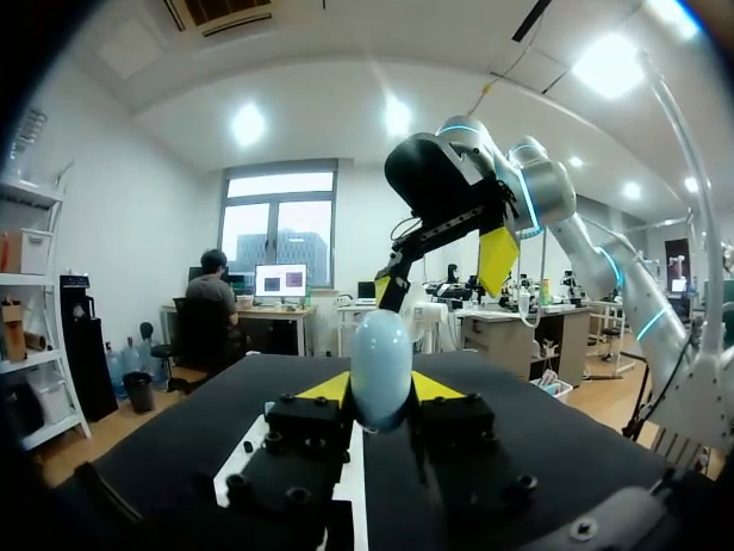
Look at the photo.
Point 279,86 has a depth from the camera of 1.497 m.
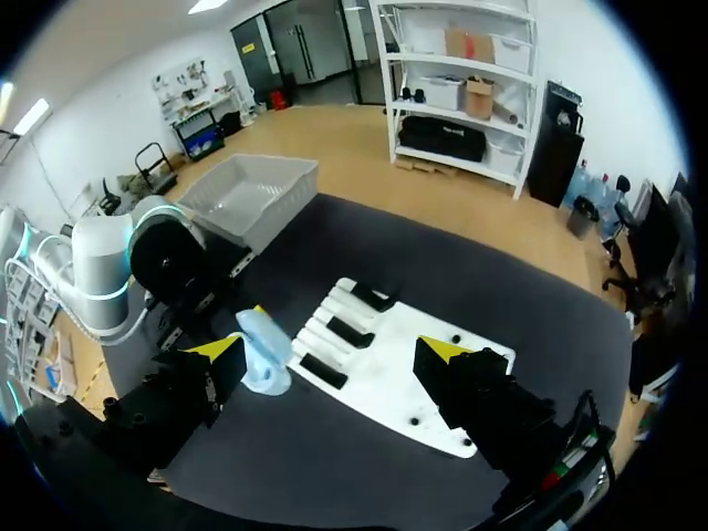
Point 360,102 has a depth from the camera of 3.185 m.
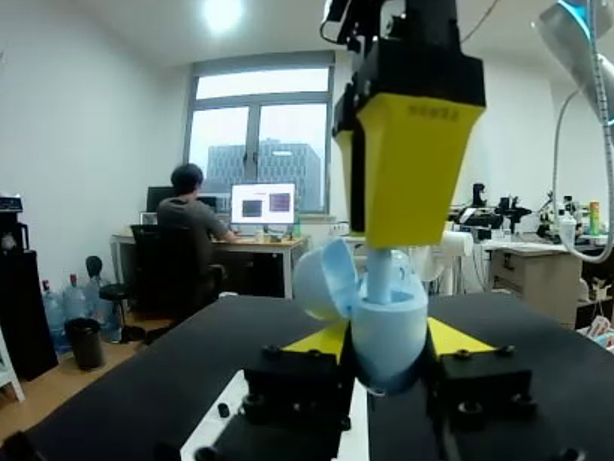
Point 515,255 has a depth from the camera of 1.293 m.
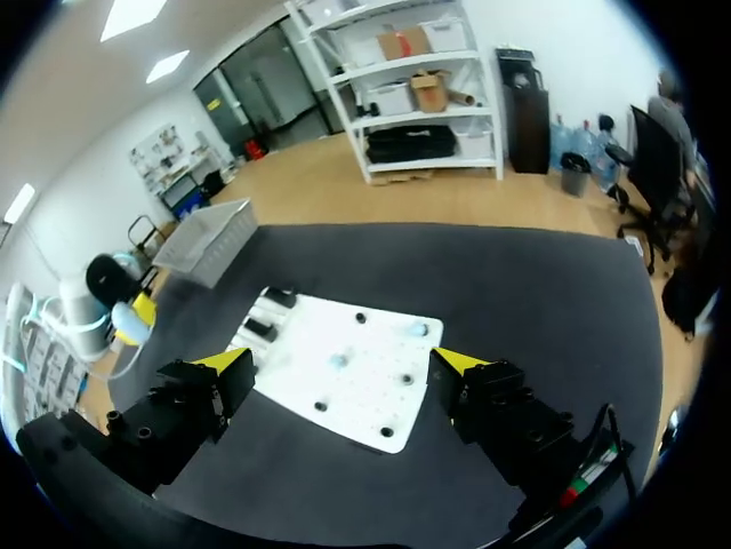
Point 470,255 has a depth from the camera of 0.318 m.
